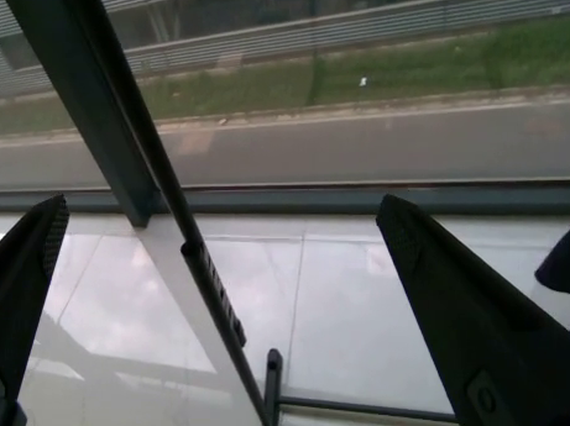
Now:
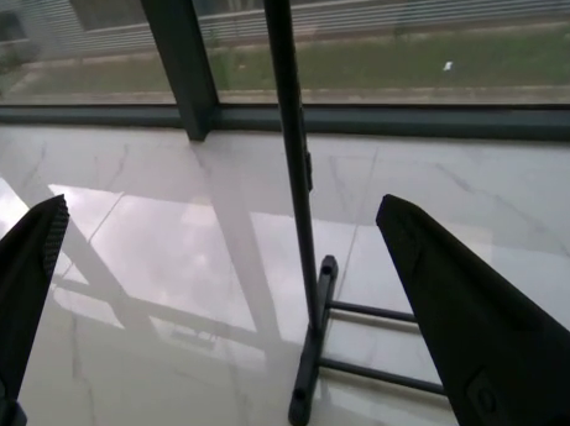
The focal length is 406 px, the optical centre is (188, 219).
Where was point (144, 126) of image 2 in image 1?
[85, 208]
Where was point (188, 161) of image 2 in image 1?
[135, 247]
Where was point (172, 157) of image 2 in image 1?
[119, 244]
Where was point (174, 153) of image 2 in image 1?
[120, 240]
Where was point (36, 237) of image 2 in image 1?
on the gripper
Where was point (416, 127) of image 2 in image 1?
[335, 200]
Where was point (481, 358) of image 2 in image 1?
on the gripper
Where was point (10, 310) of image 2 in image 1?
on the gripper
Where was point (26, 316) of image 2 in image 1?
on the gripper
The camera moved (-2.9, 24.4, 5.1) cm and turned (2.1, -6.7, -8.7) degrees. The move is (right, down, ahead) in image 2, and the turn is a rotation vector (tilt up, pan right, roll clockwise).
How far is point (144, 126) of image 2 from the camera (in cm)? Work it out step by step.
In image 1: (85, 208)
Lens distortion: small
Without the rotation = (85, 208) rotated by (-2.1, 6.7, 8.7) degrees = (136, 211)
Shift in y = 211 - 126 = 85 px
Pixels from centre = 211 - 219 = -8 px
Depth = (focal length * move down - pixels from centre * move ahead) / shift = (406 * 24.4 - (-8) * 5.1) / 85 = (9906.4 - (-40.8)) / 85 = 9947.2 / 85 = 117.0 cm
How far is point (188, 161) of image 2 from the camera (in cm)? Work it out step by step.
In image 1: (135, 247)
Lens distortion: small
Without the rotation = (135, 247) rotated by (-2.1, 6.7, 8.7) degrees = (178, 257)
Shift in y = 257 - 161 = 96 px
Pixels from centre = 257 - 219 = 38 px
Depth = (focal length * move down - pixels from centre * move ahead) / shift = (406 * 24.4 - 38 * 5.1) / 96 = (9906.4 - 193.8) / 96 = 9712.6 / 96 = 101.2 cm
